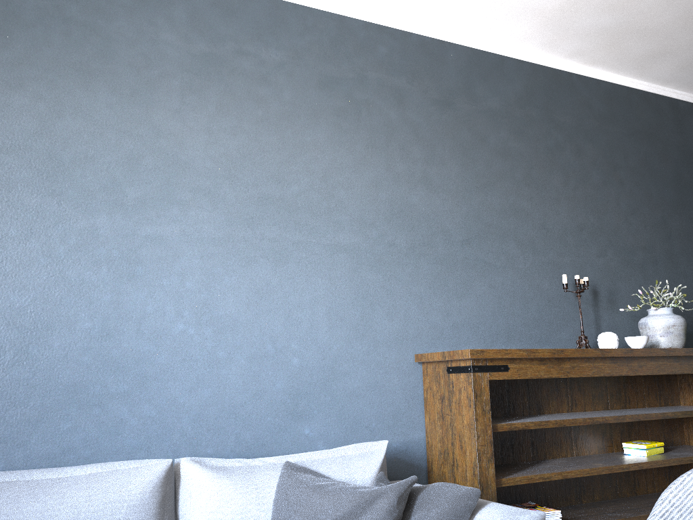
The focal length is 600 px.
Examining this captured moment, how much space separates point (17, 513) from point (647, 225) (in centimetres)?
373

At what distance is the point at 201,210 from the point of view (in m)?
2.66

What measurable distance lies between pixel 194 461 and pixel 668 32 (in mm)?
3466

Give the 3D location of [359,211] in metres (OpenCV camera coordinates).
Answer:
(0.07, -0.29, 3.00)

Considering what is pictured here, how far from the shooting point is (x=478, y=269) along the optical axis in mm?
3246

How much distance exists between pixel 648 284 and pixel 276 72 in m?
2.63

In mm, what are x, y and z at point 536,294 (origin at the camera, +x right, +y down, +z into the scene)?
(1071, 143, 3385)

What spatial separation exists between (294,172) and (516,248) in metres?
1.35

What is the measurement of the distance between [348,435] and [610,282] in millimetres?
1951

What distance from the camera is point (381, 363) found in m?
2.90

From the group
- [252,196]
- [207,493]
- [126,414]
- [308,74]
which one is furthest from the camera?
[308,74]

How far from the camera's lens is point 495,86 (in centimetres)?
353

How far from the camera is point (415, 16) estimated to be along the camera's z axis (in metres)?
3.28

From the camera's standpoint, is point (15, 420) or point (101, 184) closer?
point (15, 420)

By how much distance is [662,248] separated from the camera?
391 centimetres

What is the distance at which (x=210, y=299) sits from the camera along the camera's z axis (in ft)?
8.55

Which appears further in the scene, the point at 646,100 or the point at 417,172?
the point at 646,100

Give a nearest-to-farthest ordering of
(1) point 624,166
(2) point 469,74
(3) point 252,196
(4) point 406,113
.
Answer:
(3) point 252,196 → (4) point 406,113 → (2) point 469,74 → (1) point 624,166

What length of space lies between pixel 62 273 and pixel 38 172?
42 centimetres

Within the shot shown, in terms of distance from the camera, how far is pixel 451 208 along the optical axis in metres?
3.24

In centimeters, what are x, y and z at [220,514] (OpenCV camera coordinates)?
(-44, 86, 211)

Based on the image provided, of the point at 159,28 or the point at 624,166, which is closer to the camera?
the point at 159,28

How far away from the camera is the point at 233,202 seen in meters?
2.73
